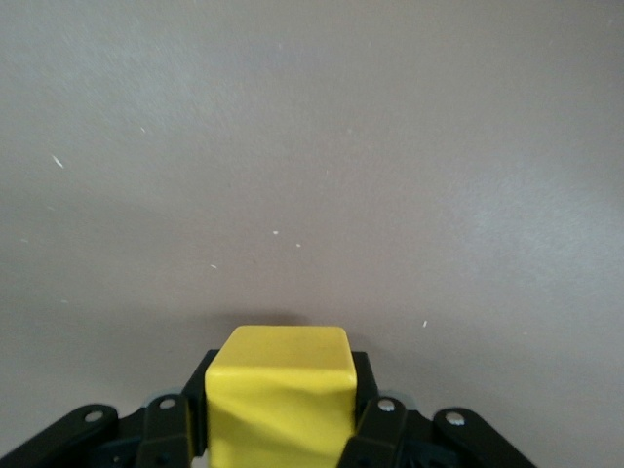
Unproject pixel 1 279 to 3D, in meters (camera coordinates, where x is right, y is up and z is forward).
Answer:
(-0.154, -0.022, 0.183)

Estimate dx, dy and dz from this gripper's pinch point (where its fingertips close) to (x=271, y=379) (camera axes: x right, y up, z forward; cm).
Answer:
(-0.3, 1.3, -4.2)

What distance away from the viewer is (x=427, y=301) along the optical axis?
7.72 inches

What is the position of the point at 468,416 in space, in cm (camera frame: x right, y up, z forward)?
(4.4, -5.1, 10.6)

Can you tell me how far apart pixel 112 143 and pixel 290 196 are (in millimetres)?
90

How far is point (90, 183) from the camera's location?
183 millimetres

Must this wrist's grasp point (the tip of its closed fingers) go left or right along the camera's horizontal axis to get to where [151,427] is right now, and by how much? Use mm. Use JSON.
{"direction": "left", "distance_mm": 35}

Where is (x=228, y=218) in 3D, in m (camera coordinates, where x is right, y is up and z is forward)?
(-0.043, 0.008, 0.188)

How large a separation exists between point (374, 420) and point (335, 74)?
15.5 cm

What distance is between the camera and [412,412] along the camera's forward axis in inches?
4.65

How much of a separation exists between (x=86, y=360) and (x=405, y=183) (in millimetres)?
184

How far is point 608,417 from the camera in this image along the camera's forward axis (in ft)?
0.68

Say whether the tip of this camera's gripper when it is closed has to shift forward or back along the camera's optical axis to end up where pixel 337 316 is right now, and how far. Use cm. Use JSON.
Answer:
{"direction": "forward", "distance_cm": 3.0}

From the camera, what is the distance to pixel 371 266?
0.19 m

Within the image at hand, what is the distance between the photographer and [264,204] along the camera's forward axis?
0.619 ft

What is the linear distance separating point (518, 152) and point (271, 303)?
0.15 meters

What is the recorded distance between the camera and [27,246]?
0.18 m

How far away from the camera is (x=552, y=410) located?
0.20m

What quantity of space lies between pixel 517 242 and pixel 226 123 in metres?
0.16

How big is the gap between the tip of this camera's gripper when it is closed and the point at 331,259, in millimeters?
59

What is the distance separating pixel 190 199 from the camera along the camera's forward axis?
18.6cm

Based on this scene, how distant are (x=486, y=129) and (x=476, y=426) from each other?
5.77 inches
